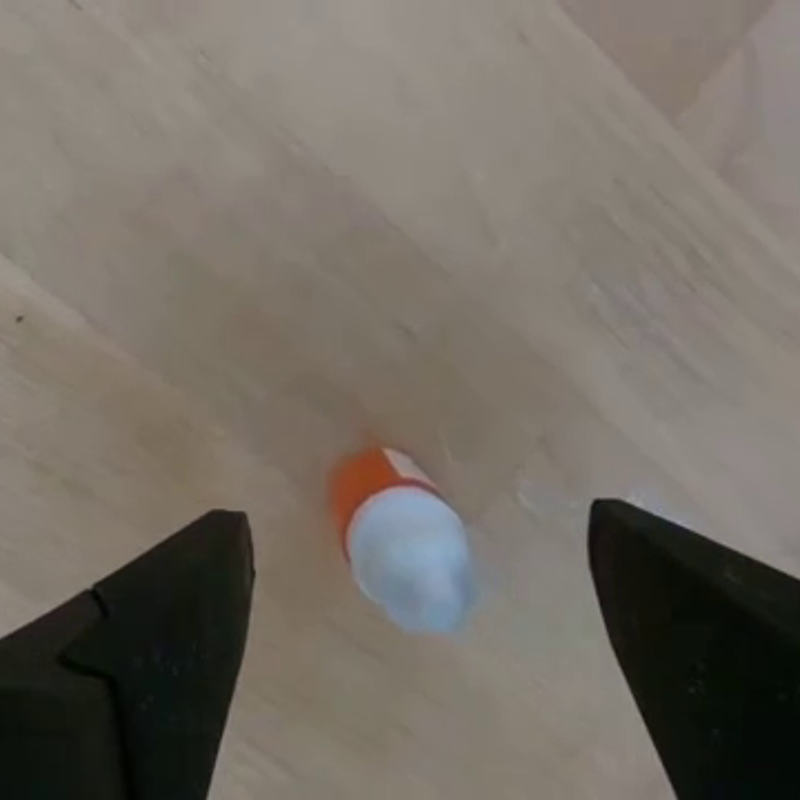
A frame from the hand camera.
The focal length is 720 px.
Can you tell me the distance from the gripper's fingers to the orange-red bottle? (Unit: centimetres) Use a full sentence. From the fingertips, the distance to the orange-red bottle comes to 0.8 cm.
